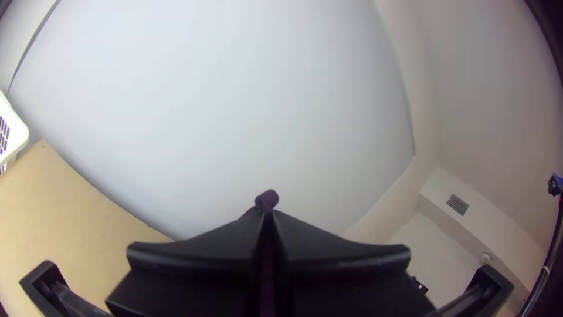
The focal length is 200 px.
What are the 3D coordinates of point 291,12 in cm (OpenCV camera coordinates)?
(8.2, -51.4, 54.9)

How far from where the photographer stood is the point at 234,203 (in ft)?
2.538

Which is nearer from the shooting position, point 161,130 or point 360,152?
point 161,130

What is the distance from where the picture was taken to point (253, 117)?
0.664 m

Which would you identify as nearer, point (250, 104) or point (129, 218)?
point (129, 218)

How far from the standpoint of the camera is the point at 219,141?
65.1 centimetres

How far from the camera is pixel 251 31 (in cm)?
54.0

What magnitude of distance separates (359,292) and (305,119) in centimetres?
74.7

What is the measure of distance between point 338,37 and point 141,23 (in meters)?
0.698

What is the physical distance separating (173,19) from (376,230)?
1.842m

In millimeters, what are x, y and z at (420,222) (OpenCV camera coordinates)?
(1679, 655, 1684)

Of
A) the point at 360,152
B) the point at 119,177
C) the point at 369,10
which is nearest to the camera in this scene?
the point at 119,177

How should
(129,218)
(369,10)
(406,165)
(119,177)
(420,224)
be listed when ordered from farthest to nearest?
(420,224) → (406,165) → (369,10) → (119,177) → (129,218)

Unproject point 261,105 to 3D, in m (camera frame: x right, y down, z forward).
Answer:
(-0.020, -0.190, 0.656)

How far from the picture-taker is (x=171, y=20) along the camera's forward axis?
17.15 inches

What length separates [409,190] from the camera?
1.411 meters

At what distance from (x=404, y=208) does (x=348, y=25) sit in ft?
5.350

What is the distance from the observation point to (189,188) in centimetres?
67.4

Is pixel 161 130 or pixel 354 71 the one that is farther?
pixel 354 71

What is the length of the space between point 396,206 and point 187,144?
1.618 m

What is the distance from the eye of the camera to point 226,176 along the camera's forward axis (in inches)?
28.12

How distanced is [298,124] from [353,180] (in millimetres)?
504

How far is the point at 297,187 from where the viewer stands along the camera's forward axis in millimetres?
867
